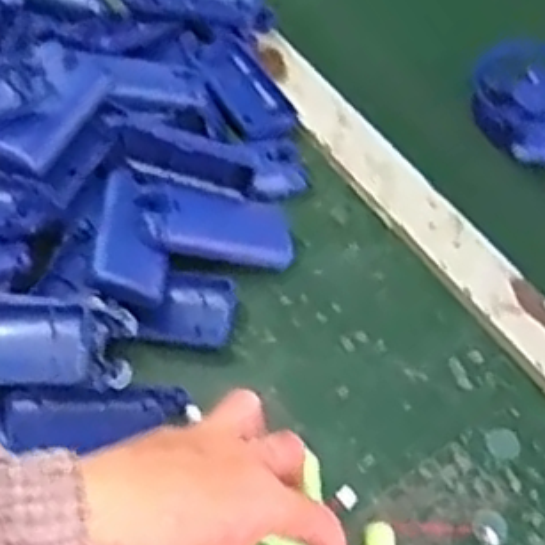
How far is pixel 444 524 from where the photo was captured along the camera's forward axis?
534 mm

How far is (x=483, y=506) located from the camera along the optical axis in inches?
21.32

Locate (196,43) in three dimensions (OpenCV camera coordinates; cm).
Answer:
(-5.2, -15.6, 72.2)

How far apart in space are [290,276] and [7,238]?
0.164 m

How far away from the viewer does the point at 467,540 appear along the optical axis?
0.530 metres

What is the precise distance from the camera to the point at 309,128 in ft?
2.282

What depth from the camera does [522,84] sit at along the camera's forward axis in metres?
0.719

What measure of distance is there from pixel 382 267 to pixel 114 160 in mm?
171

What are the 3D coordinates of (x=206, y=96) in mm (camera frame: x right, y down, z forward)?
(-42, -114, 682)

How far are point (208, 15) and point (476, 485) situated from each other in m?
0.377

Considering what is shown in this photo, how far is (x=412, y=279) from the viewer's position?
2.070 feet

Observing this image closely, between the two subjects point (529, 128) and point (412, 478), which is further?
point (529, 128)

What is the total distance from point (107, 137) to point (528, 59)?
304 millimetres

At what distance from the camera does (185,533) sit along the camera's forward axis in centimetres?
41.8

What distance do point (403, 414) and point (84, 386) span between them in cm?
17.2

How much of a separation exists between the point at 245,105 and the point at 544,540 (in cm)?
33.4

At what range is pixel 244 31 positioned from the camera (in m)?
0.735

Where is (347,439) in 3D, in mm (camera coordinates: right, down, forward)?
(40, 90, 563)

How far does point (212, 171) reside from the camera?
2.101ft
